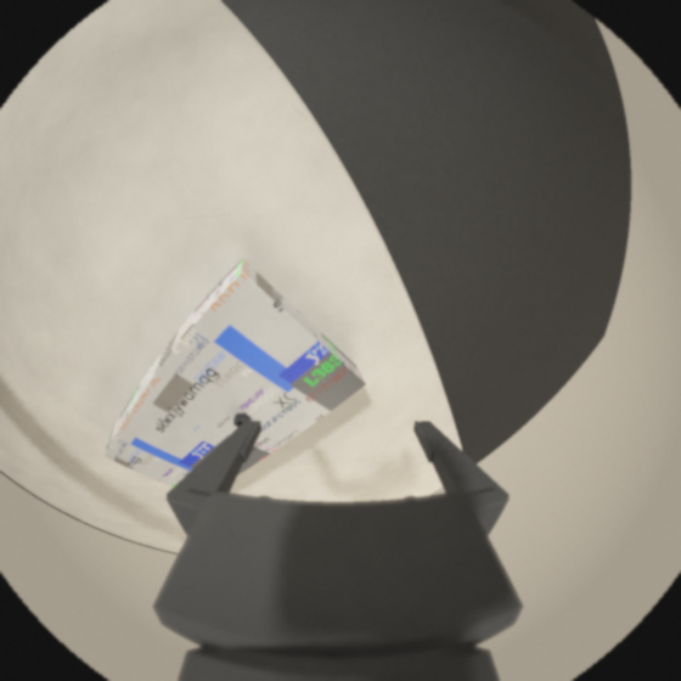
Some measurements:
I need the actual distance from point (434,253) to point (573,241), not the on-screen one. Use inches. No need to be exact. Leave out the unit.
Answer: 63
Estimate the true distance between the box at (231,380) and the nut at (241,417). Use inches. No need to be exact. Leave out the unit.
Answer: 1
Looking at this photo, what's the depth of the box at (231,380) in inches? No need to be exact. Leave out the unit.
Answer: 5
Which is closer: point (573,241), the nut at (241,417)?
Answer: nut at (241,417)
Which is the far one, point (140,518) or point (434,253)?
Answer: point (434,253)
